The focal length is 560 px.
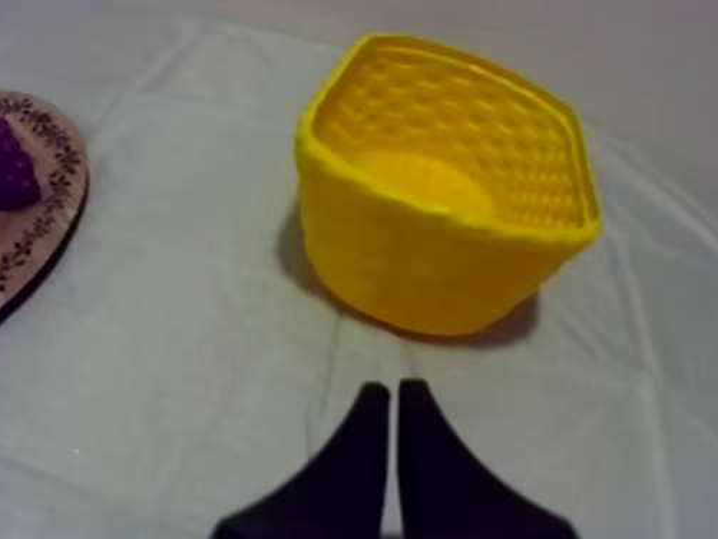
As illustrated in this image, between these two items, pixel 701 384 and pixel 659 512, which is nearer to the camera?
pixel 659 512

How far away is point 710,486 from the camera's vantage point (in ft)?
0.99

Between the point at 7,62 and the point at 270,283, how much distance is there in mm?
396

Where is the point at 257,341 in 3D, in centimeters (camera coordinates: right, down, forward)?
(-5.9, 4.1, 31.6)

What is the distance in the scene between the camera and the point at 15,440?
237 millimetres

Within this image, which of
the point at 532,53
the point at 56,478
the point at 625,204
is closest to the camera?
the point at 56,478

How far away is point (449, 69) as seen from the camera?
1.379 feet

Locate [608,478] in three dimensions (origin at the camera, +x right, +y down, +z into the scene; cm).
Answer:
(14.9, 12.8, 29.6)

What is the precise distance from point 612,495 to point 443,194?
0.870 ft

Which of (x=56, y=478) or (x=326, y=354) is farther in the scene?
(x=326, y=354)

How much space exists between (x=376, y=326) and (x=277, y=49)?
36.9cm

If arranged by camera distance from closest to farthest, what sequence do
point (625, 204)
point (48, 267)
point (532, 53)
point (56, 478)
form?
1. point (56, 478)
2. point (48, 267)
3. point (625, 204)
4. point (532, 53)

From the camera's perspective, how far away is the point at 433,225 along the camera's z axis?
10.31 inches

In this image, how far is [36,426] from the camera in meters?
0.25

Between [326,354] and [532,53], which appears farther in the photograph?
[532,53]

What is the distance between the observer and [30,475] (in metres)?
0.23

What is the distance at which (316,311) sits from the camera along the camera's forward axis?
34.0 centimetres

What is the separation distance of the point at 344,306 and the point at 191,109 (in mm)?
241

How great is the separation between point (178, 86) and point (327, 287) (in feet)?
0.89

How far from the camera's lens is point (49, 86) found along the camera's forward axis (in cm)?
44.6

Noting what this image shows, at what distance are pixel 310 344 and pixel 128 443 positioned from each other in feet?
0.39

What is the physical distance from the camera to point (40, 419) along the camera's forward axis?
9.80 inches

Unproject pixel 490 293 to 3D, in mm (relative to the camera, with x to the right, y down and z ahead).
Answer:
(72, 13, 301)
